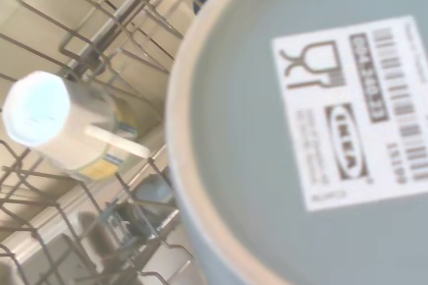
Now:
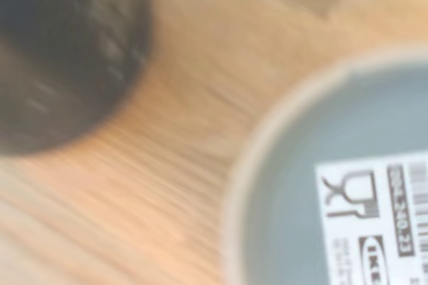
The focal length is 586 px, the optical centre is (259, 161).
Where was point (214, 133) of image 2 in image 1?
out of view
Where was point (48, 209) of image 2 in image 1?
out of view
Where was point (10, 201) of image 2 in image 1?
out of view
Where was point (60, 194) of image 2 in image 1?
out of view
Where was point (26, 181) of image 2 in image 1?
out of view
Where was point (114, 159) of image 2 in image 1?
out of view
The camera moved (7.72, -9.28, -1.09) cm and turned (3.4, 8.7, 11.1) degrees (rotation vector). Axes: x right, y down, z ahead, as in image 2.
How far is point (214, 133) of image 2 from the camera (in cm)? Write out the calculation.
In image 1: out of view, so can't triangulate
Estimated depth ≈ 20.0 cm
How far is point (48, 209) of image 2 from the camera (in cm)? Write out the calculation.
In image 1: out of view, so can't triangulate
Estimated depth ≈ 20.3 cm
